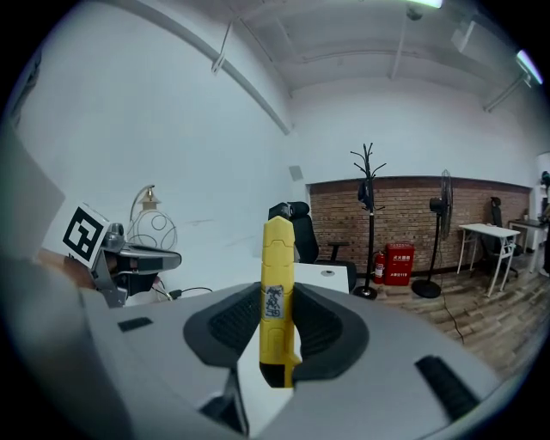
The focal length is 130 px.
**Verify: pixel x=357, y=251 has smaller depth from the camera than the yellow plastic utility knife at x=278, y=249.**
no

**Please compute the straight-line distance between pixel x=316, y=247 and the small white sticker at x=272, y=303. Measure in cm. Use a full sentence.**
Pixel x=316, y=247 and the small white sticker at x=272, y=303 are 152.3 centimeters apart.

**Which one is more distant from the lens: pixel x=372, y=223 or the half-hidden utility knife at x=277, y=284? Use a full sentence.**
Given pixel x=372, y=223 and the half-hidden utility knife at x=277, y=284, the farther one from the lens is pixel x=372, y=223.

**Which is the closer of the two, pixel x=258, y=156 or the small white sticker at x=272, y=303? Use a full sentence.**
Of pixel x=258, y=156 and the small white sticker at x=272, y=303, the camera is closer to the small white sticker at x=272, y=303.

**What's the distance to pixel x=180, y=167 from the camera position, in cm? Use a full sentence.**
Pixel x=180, y=167 is at a depth of 47.1 centimeters.

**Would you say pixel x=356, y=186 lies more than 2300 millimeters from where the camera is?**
no

